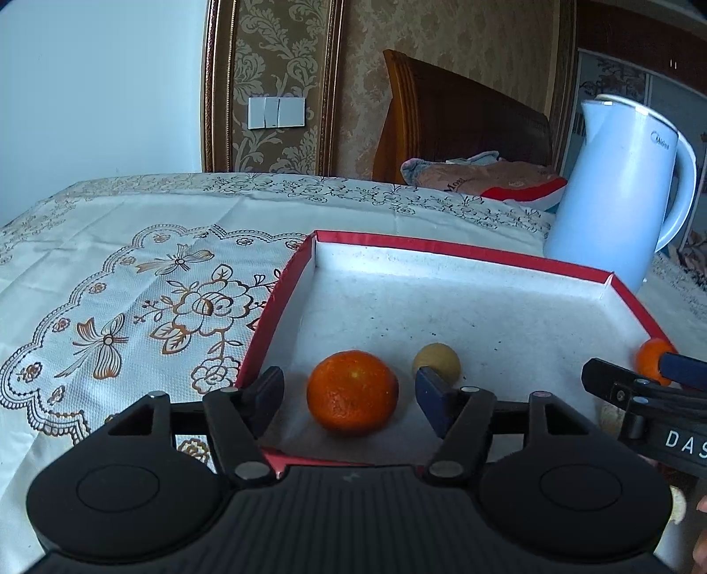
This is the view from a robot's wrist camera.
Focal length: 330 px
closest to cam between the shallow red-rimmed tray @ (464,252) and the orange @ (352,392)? the orange
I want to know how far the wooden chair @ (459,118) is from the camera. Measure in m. 1.19 m
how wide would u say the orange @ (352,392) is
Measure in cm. 4 cm
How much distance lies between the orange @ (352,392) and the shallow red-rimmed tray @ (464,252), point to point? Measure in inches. 7 in
